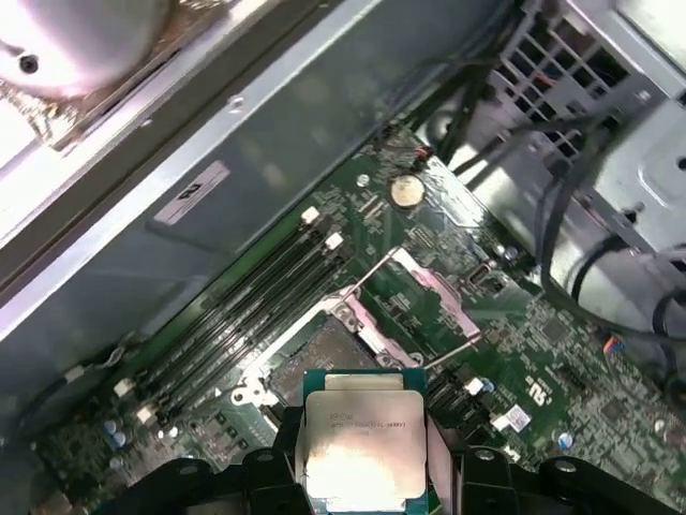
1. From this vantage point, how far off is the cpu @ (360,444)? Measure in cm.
15.2cm
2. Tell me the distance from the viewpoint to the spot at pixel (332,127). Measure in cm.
20.7cm
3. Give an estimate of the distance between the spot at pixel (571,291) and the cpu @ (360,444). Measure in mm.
186mm
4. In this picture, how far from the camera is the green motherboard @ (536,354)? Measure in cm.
25.6cm
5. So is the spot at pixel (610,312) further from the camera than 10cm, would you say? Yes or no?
yes
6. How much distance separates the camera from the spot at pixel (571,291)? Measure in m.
0.267m
